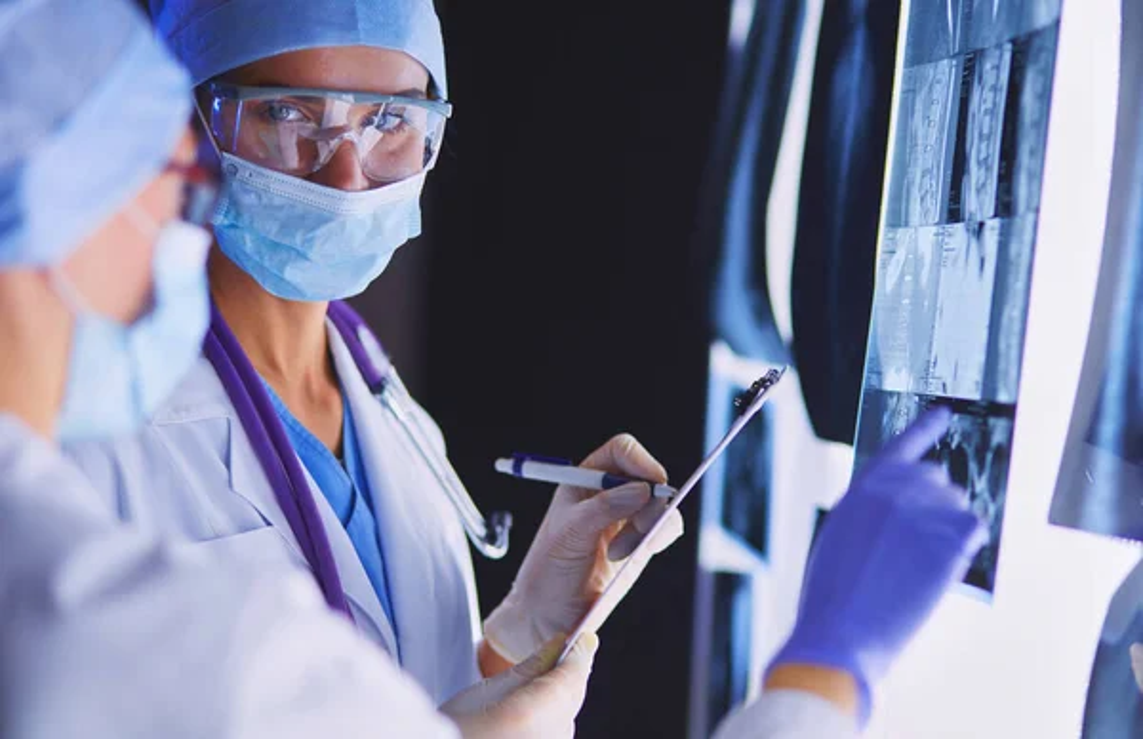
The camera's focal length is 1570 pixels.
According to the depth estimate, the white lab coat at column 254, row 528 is one thousand one hundred seventy-four millimetres from the camera.
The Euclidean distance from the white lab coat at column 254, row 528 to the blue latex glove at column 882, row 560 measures four hundred sixty-nine millimetres.
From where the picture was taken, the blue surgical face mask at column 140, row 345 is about eight hundred seventy-one millimetres away.
